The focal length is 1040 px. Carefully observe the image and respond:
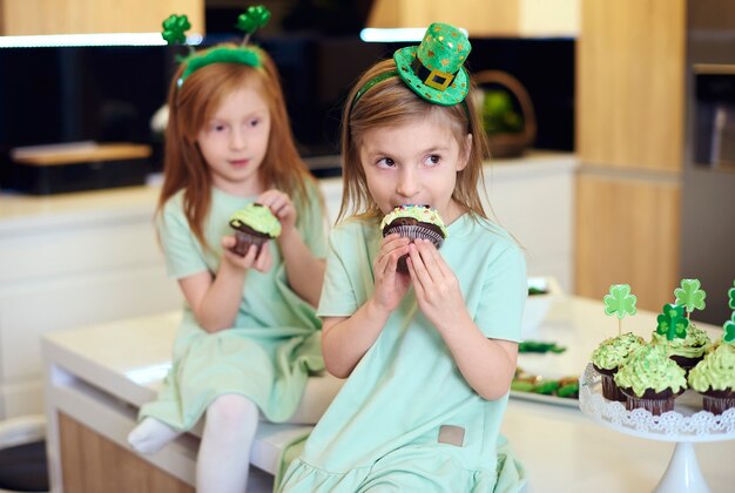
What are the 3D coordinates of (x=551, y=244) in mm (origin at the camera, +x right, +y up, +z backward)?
(672, 6, -3818)

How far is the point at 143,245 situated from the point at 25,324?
15.6 inches

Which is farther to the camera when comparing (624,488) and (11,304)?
(11,304)

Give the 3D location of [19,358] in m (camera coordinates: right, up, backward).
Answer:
(-0.95, -0.31, -2.86)

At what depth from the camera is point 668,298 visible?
3.51m

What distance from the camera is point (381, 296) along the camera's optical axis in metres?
1.34

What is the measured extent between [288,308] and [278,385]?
0.26 metres

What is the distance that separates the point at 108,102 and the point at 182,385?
6.68ft

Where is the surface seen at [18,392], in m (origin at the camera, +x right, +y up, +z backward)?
(-0.96, -0.40, -2.88)

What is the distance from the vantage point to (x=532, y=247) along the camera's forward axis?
378cm

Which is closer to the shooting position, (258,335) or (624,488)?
(624,488)

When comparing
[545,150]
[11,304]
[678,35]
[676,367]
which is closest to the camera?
[676,367]

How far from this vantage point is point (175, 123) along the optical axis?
6.23ft

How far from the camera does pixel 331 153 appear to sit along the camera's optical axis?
3.75 meters

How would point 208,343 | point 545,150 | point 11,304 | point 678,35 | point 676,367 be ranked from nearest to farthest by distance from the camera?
point 676,367, point 208,343, point 11,304, point 678,35, point 545,150

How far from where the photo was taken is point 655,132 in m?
3.49

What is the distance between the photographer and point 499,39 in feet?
13.9

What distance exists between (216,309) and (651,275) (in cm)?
213

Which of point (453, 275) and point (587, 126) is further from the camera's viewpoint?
point (587, 126)

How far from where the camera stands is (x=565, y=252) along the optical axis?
387 centimetres

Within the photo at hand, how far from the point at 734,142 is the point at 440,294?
2.19 metres

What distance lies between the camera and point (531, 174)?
3.73 meters

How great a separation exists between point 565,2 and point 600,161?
577mm
